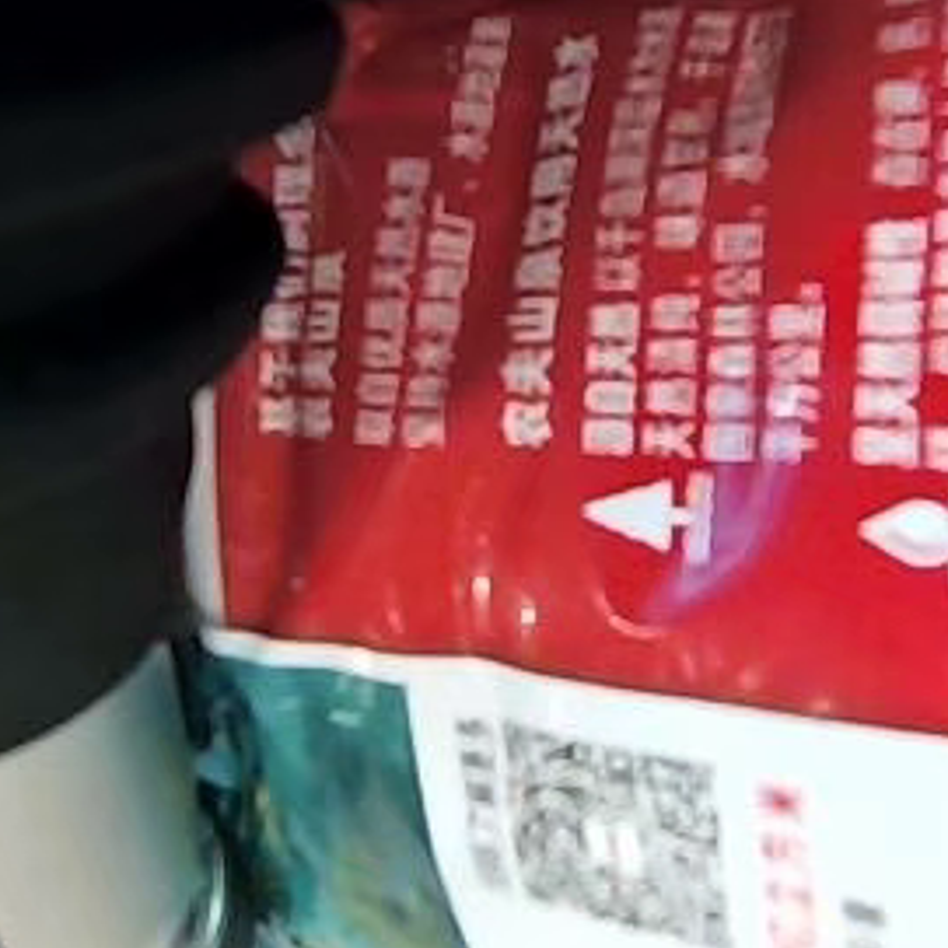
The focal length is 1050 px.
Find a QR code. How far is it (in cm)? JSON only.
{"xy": [613, 830], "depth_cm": 6.3}
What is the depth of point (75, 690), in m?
0.063
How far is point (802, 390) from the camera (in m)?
0.061
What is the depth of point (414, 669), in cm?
6.6
